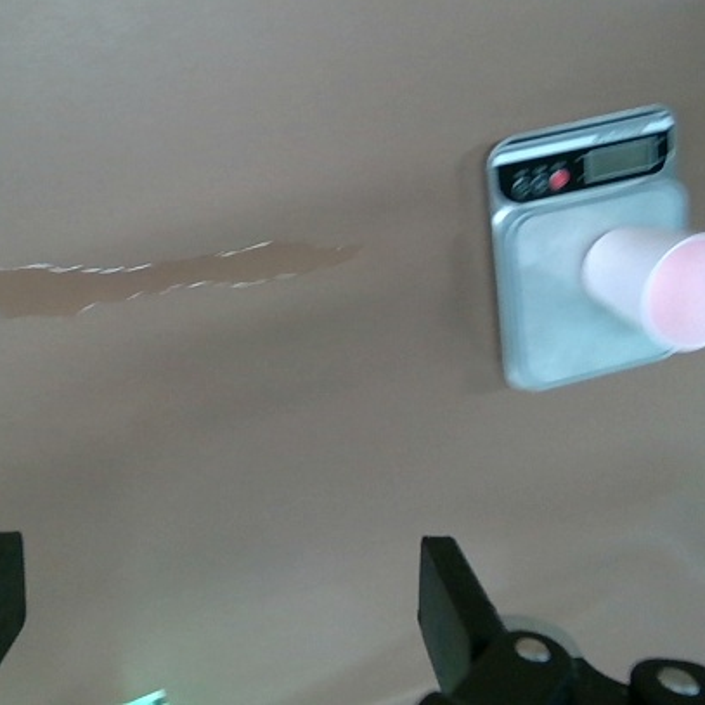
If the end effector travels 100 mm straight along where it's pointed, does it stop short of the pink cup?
yep
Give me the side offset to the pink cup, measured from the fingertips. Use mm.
272 mm to the right.
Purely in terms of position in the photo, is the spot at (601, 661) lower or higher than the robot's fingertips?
The spot at (601, 661) is lower in the photo.
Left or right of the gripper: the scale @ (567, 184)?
Confirmed: right.
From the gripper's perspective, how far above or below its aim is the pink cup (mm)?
A correction of 47 mm up.
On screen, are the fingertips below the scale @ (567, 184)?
Yep.
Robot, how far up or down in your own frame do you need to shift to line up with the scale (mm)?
That's 116 mm up, gripper frame.
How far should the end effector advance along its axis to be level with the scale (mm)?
Something like 340 mm.
